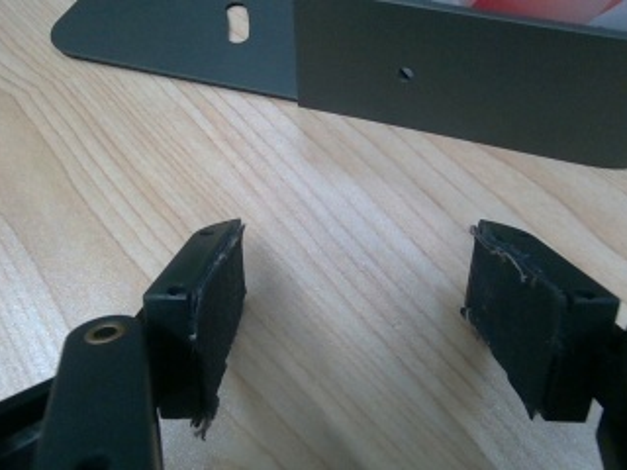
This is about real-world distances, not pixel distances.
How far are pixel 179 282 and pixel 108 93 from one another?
10.8 cm

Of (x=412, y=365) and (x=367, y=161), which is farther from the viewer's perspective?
(x=367, y=161)

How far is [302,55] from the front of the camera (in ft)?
0.398

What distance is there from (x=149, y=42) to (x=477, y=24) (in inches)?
4.61

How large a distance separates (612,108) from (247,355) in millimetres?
116

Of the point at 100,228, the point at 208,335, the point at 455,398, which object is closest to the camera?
the point at 208,335

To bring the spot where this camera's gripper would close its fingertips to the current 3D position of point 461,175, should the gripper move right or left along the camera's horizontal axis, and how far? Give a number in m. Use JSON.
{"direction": "right", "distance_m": 0.035}

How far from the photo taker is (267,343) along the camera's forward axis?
0.103 meters

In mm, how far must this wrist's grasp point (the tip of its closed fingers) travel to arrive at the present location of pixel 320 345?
24

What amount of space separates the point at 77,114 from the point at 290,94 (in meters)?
0.072

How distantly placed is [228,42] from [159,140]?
0.050 m

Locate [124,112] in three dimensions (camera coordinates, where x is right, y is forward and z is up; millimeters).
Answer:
(-63, 142, 41)

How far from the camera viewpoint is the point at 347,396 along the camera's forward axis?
9.7 centimetres

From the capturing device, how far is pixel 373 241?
0.383 feet

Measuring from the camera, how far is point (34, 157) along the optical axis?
13.3cm

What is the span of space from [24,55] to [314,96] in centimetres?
11.3

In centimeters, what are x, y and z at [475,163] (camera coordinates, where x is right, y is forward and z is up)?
(4.9, 13.0, 2.2)

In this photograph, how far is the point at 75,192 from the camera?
126 mm

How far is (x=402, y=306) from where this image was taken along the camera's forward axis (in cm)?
10.7

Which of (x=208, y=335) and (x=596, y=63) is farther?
(x=596, y=63)

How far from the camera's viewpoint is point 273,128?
0.453ft

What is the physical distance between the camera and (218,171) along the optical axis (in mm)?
129

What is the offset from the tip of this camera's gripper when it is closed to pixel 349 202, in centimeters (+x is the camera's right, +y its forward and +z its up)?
(0.1, 1.1, 1.6)

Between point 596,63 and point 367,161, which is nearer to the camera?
point 596,63

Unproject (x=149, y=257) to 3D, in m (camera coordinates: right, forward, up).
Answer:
(-0.044, 0.115, -0.006)

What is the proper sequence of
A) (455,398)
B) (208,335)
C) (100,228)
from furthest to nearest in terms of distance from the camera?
1. (100,228)
2. (455,398)
3. (208,335)

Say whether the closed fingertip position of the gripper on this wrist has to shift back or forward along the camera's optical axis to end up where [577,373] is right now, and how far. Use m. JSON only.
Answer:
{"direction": "back", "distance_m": 0.050}
